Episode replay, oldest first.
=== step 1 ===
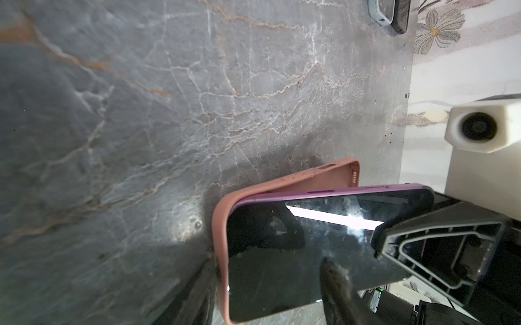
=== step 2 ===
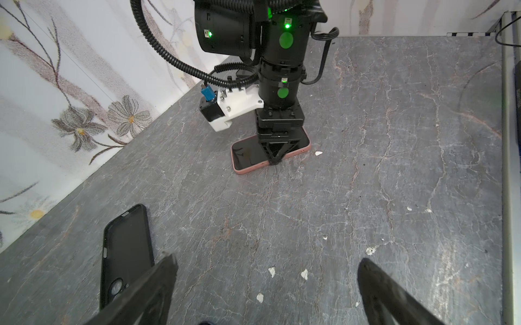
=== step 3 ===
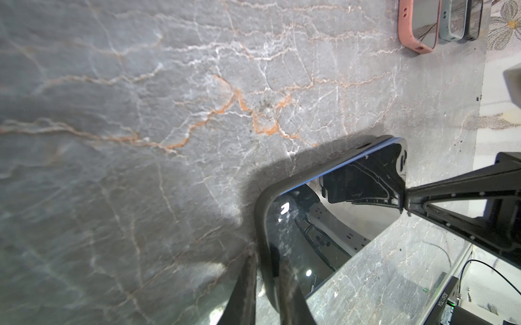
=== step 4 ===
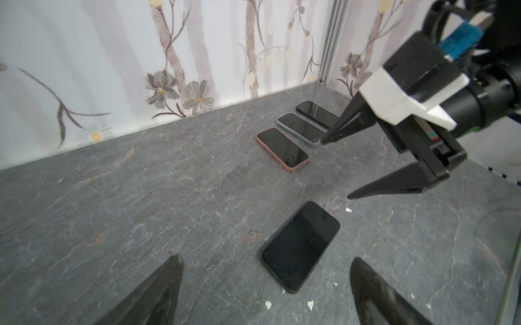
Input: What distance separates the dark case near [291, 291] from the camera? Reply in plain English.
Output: The camera is 26.2 cm from the dark case near [291, 291].
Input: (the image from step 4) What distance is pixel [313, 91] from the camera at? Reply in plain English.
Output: Close to 75.4 cm.
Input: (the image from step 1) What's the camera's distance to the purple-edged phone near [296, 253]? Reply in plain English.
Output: 10.4 cm or so.
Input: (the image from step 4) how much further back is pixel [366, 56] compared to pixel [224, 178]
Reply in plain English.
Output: Around 31.2 cm, I think.
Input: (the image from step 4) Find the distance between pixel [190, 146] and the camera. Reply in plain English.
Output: Its depth is about 46.9 cm.
